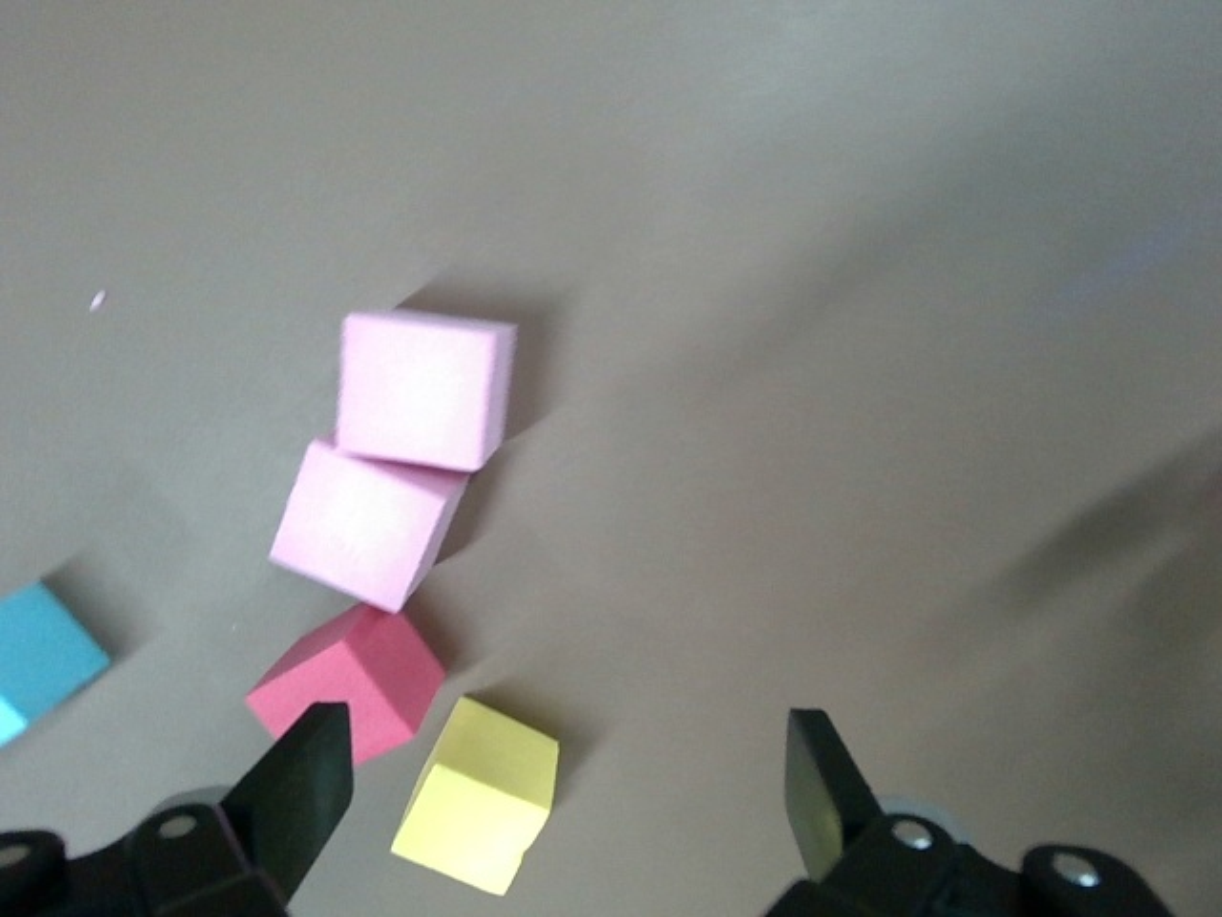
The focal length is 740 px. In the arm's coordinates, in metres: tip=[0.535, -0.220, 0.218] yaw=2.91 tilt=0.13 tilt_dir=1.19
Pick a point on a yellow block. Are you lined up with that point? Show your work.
Yellow block: pixel (478, 793)
Spot straight below the gripper: (605, 493)
Gap right in the image: about -0.063 m
Gap up in the image: about -0.136 m
Image right, in the arm's axes = (cos(yaw), sin(yaw)) = (cos(2.91), sin(2.91)) = (-0.973, 0.230)
Image up, in the arm's axes = (-sin(yaw), cos(yaw)) = (-0.230, -0.973)
Move = gap right * image right + gap up * image up = -0.063 * (-0.973, 0.230) + (-0.136) * (-0.230, -0.973) = (0.093, 0.118) m
Goal = tip + move = (0.535, -0.220) + (0.093, 0.118) = (0.628, -0.102) m
Distance to move = sqrt(0.093^2 + 0.118^2) = 0.150 m
Lined up (within 0.02 m)? 0.150 >= 0.02, so no
